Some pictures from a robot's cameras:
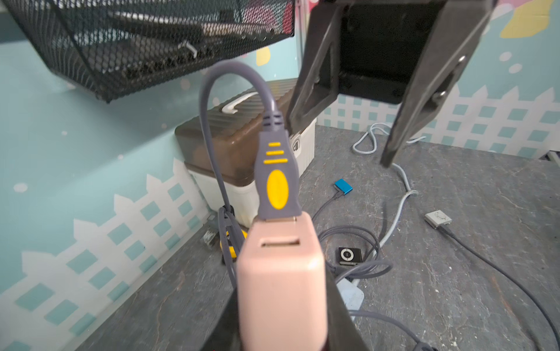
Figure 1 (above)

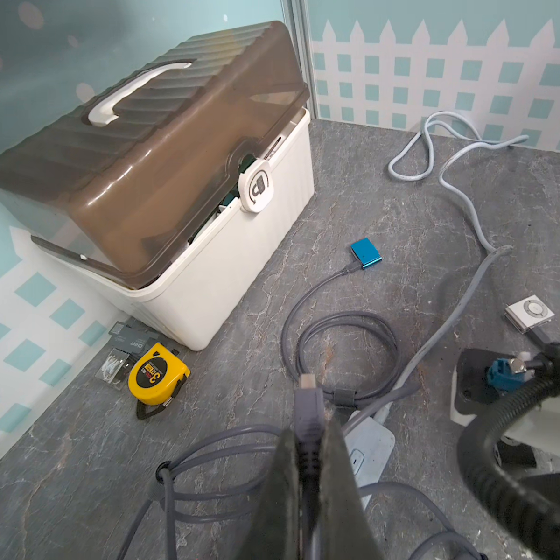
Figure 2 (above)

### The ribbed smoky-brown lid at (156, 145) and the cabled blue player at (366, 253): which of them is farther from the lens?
cabled blue player

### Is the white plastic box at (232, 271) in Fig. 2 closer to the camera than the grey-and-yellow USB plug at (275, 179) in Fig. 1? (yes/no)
no

